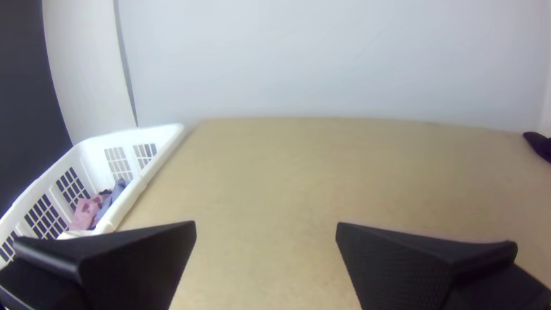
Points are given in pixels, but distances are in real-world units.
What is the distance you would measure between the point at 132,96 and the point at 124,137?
1.195 feet

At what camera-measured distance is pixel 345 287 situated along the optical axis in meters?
0.199

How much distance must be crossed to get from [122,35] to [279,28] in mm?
588

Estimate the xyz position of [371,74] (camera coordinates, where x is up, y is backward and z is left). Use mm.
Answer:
(250, -679, -297)

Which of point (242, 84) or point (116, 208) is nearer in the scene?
point (116, 208)

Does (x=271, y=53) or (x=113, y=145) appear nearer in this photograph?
(x=113, y=145)

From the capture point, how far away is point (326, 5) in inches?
23.54

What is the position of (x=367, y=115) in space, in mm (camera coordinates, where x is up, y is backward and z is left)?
(132, -748, -300)

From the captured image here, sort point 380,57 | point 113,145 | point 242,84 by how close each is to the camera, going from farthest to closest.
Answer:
point 242,84
point 380,57
point 113,145

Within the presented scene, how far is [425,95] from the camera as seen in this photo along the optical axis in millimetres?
678

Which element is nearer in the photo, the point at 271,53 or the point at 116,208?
the point at 116,208

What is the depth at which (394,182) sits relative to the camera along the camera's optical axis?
33.8 cm

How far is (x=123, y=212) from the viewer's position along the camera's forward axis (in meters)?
0.289

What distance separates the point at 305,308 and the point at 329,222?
11.5cm

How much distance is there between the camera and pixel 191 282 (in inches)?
8.27

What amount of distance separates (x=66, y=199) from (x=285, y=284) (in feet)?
2.138

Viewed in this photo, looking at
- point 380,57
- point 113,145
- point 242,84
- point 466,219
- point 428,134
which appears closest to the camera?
point 466,219

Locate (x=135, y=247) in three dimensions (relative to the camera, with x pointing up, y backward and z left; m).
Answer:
(-0.026, -0.058, 0.040)

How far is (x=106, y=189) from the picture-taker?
0.609 metres

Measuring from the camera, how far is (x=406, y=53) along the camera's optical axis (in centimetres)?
62.5

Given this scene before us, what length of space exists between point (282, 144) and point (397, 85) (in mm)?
481

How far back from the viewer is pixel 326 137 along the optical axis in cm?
47.3

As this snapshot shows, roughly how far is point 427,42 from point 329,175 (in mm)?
600
